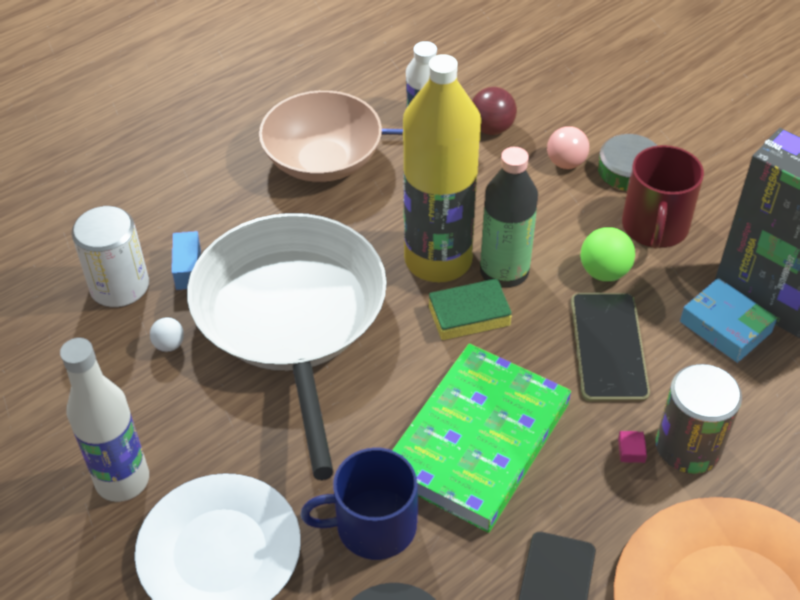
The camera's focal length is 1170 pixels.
the bowl located at column 320, row 135 to the bottle located at column 509, row 221 dist: 0.4m
the bowl located at column 320, row 135 observed depth: 1.6m
the book located at column 481, row 435 z distance from camera: 1.3m
distance from the spot at column 797, row 305 to the book located at column 481, row 435: 0.4m
camera-to-bottle located at column 509, row 221 distance: 1.4m
proximity winner the box located at column 728, row 320 vs the spot at column 86, row 174: the box located at column 728, row 320
the spot at column 623, row 117 distance from viewpoint: 1.7m
the spot at column 213, row 328 depth value: 1.4m
